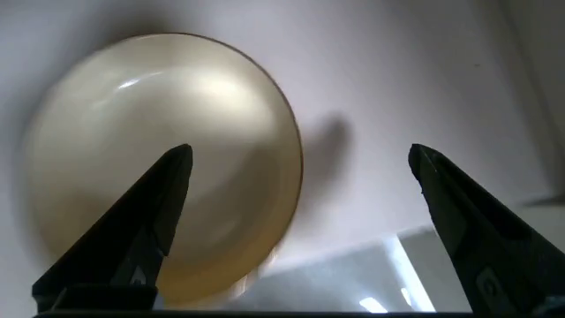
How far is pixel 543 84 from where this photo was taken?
0.187 meters

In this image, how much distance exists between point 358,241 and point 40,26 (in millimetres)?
250

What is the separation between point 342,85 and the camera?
189mm

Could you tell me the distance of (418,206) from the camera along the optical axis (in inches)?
7.30

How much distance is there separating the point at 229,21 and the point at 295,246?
0.152m

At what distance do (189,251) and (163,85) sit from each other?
0.337 ft

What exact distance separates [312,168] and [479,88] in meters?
0.126

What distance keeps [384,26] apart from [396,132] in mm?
72

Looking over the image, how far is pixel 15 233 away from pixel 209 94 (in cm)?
15.0

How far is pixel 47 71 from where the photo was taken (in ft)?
0.612

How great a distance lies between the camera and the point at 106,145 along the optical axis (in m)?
0.176

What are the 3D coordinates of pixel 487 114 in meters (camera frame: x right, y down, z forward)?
(0.139, -0.029, 0.190)

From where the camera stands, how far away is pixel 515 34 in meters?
0.193

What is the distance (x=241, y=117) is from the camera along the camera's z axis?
180 mm

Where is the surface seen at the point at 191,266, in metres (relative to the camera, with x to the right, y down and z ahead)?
(-0.053, 0.064, 0.170)

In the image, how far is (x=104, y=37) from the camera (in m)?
0.187

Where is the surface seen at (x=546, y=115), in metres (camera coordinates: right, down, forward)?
(0.178, -0.029, 0.189)

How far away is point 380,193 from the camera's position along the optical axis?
18.6 centimetres
